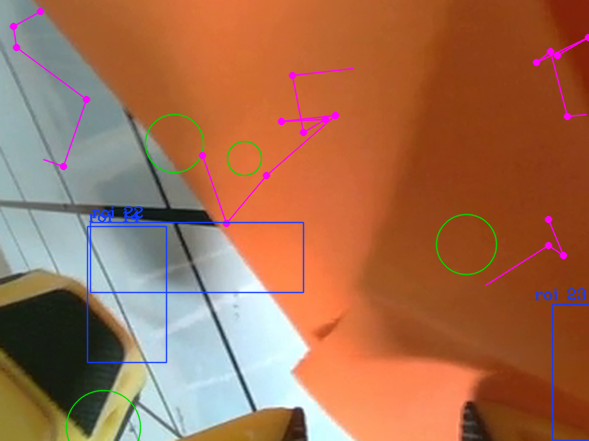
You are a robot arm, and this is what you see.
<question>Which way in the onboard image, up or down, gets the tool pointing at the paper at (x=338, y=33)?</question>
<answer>Up.</answer>
